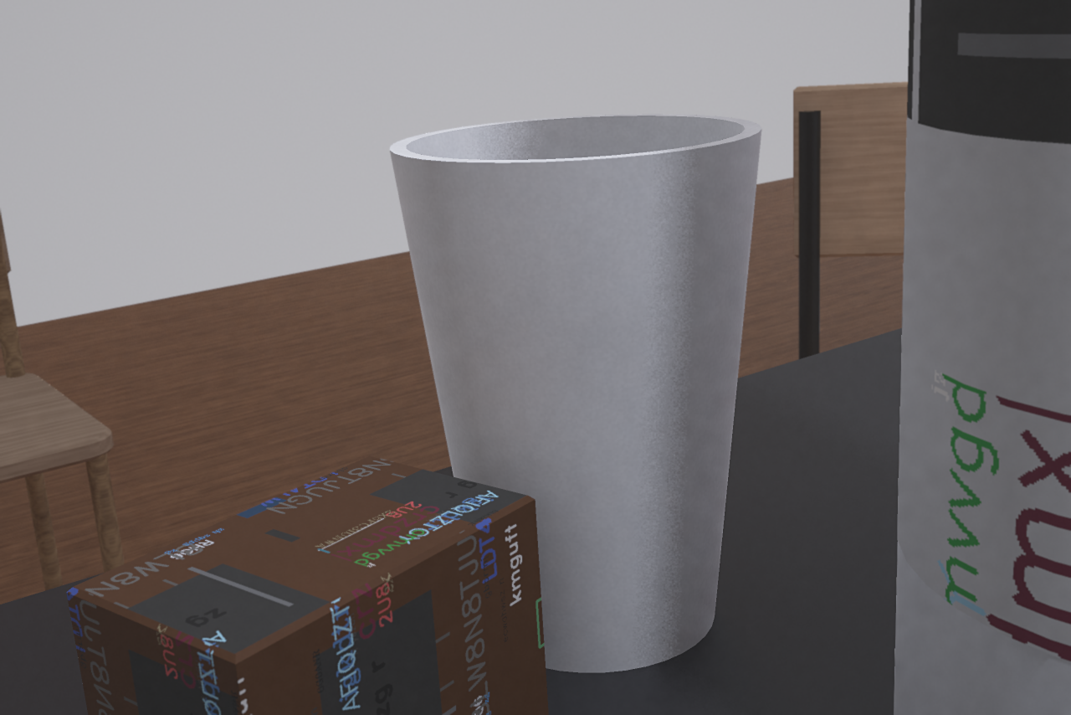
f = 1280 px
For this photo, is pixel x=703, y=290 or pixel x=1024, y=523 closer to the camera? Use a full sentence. Looking at pixel x=703, y=290 and pixel x=1024, y=523, the camera sits closer to pixel x=1024, y=523.
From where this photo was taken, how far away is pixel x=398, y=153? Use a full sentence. From the viewpoint of this photo, pixel x=398, y=153 is 23 cm away.
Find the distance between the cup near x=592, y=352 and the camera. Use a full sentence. The cup near x=592, y=352 sits 22 cm from the camera.
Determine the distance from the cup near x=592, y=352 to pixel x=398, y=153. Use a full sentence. From the cup near x=592, y=352 to pixel x=398, y=153 it is 5 cm.
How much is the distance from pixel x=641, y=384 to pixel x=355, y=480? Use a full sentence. The vector from pixel x=641, y=384 to pixel x=355, y=480 has a length of 5 cm.
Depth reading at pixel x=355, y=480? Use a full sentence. Pixel x=355, y=480 has a depth from the camera of 22 cm.
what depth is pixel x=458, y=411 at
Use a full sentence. Seen from the camera, pixel x=458, y=411 lies at a depth of 24 cm.
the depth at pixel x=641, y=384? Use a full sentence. Pixel x=641, y=384 has a depth from the camera of 22 cm.
